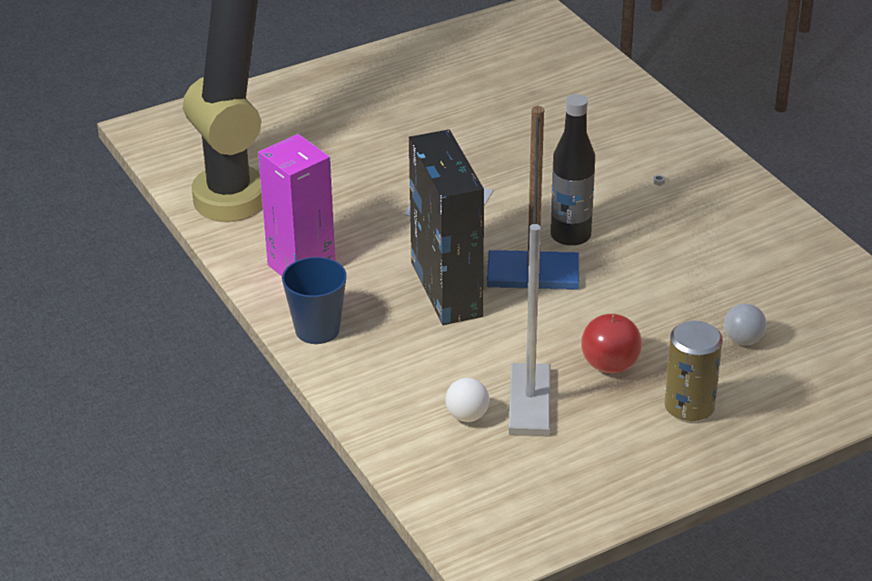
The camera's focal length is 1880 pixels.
A string stretched from the box at x=296, y=202 to the can at x=693, y=370 would measure 0.59 metres.
The distance between the lens and the can at x=693, y=370 is 2.37 metres.
The depth of the bottle at x=573, y=178 is 2.65 metres.
The camera sees the cup at x=315, y=298 at a depth of 2.49 metres.
The box at x=296, y=202 appears at a camera distance of 2.56 metres.
The z-distance from the camera to pixel x=348, y=82 is 3.08 metres.
Of pixel x=446, y=290 and pixel x=158, y=229, the camera is closer to pixel x=446, y=290.
